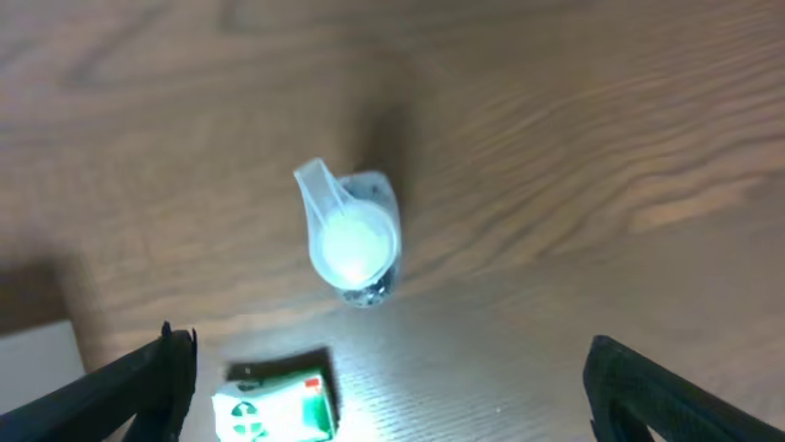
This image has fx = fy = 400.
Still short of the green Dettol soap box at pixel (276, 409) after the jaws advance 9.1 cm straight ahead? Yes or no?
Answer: yes
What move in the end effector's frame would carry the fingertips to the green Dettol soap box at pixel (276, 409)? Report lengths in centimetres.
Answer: left by 8.6 cm, down by 18.5 cm, forward by 14.1 cm
